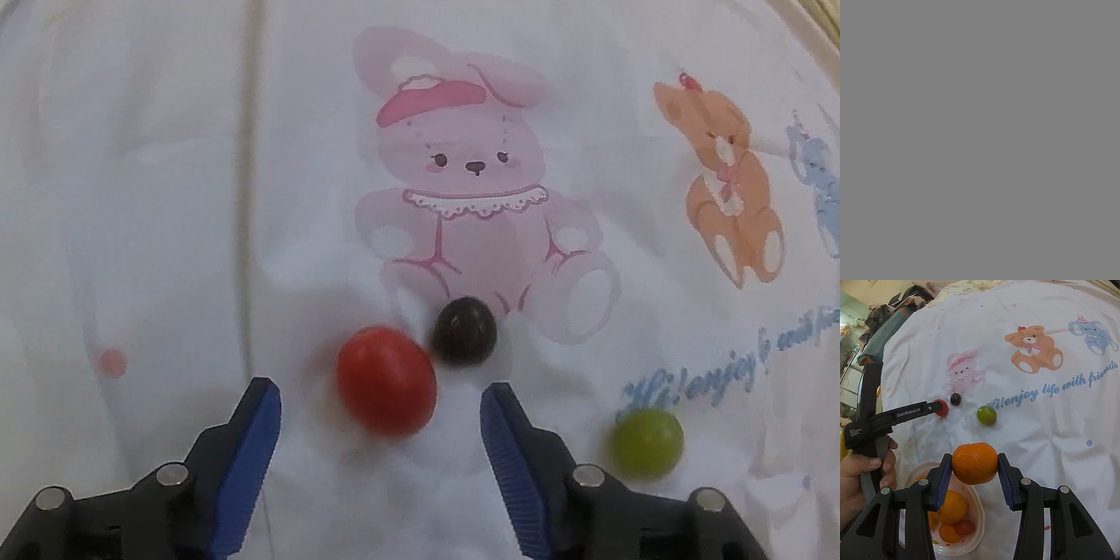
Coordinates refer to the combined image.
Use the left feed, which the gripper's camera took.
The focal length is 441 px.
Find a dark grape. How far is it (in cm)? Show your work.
Position in the image: (463, 332)
Opposite edges: (463, 297), (463, 367)
Span in the image = 367 - 297 = 70 px
Physical span ~ 2.5 cm
Depth = focal length * physical span / span in the image = 441 * 2.5 / 70 = 15.8 cm
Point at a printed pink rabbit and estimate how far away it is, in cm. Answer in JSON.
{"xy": [470, 179], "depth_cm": 17.8}
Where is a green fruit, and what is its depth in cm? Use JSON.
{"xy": [646, 442], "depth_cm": 13.8}
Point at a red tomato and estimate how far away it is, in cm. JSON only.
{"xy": [385, 379], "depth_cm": 13.1}
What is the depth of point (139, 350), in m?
0.133
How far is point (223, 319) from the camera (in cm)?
14.2
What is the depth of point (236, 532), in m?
0.077
